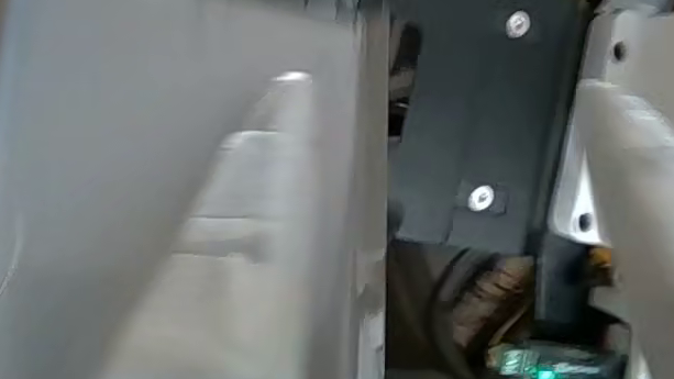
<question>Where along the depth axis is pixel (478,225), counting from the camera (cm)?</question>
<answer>37.4 centimetres.</answer>
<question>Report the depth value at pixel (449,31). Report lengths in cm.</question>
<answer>34.9 centimetres.</answer>
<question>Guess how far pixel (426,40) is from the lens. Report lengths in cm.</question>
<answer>34.7 centimetres.</answer>
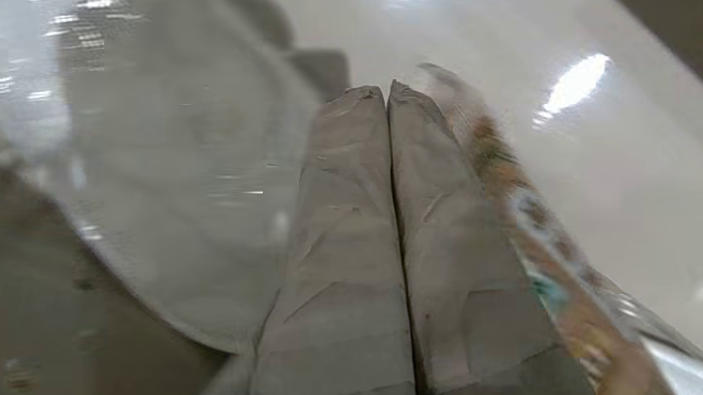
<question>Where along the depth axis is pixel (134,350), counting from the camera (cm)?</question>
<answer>25.9 centimetres.</answer>
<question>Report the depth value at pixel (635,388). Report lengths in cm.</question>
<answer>24.7 centimetres.</answer>
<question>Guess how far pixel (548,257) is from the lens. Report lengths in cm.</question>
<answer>24.5 centimetres.</answer>
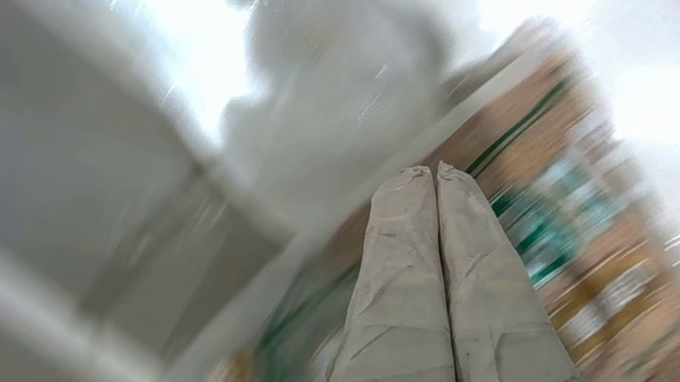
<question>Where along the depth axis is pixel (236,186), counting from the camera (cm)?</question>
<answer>27.6 centimetres.</answer>
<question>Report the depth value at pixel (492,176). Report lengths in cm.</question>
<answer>19.4 centimetres.</answer>
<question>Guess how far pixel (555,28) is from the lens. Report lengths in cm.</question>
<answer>25.0 centimetres.</answer>
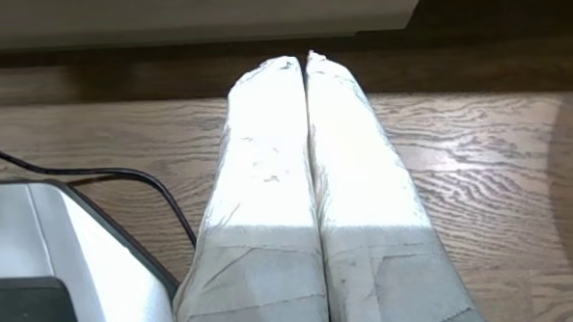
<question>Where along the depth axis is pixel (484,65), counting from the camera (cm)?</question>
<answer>87.6 centimetres.</answer>
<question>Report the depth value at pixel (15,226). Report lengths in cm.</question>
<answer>58.7 centimetres.</answer>
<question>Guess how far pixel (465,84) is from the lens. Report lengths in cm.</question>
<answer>87.2 centimetres.</answer>
